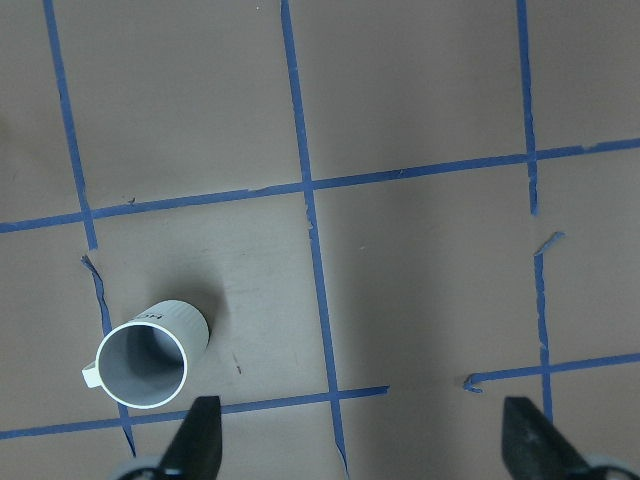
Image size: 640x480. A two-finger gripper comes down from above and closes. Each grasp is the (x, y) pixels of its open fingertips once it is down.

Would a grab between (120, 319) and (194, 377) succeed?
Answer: Yes

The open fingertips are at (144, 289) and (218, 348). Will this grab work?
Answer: No

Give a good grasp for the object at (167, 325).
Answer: [[118, 322], [187, 385]]

